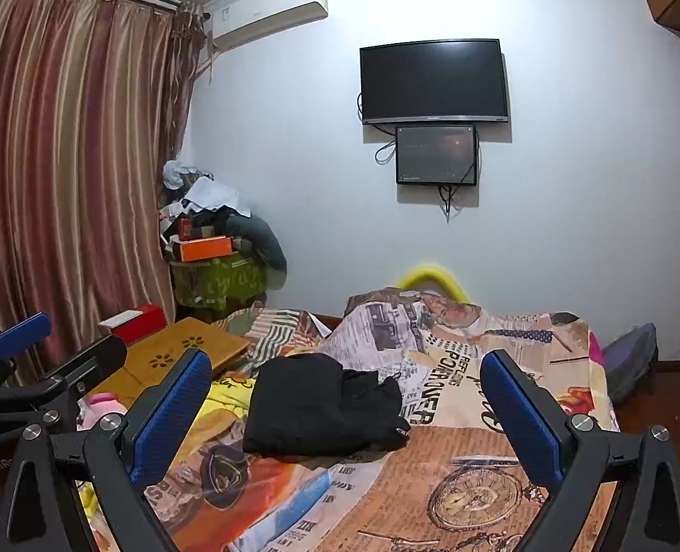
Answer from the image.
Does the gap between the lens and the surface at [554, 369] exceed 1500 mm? No.
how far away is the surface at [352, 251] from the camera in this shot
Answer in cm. The camera is 176.8 cm from the surface at [352, 251].
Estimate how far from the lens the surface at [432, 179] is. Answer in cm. The surface at [432, 179] sits about 141.5 cm away.
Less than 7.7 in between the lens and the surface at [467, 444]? No.
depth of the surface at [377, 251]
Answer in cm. Estimated at 170.7 cm.
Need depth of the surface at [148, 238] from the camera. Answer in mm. Approximately 1652 mm.
